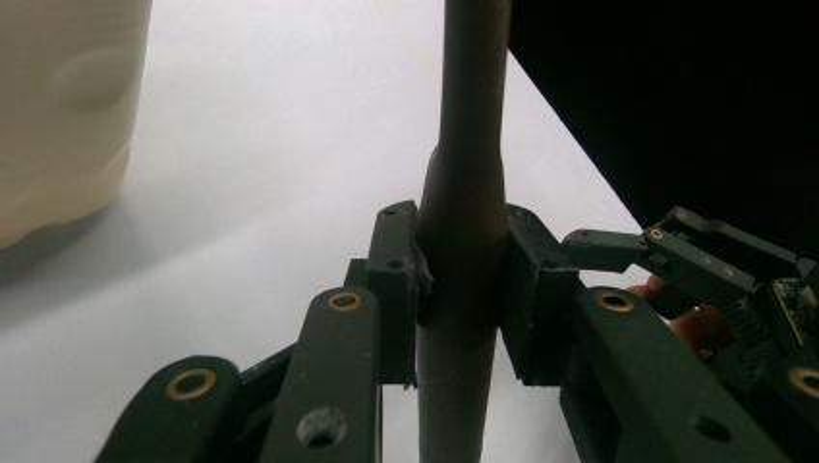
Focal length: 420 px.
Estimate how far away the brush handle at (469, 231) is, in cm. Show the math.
Physical size ~ 2.0 cm
Opposite edges: (416, 231), (508, 231)
Apparent size = 508 - 416 = 92 px
Depth = focal length * physical size / apparent size = 420 * 2.0 / 92 = 9.1 cm
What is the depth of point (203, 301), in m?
0.169
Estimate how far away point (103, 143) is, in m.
0.119
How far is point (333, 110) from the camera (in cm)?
25.3
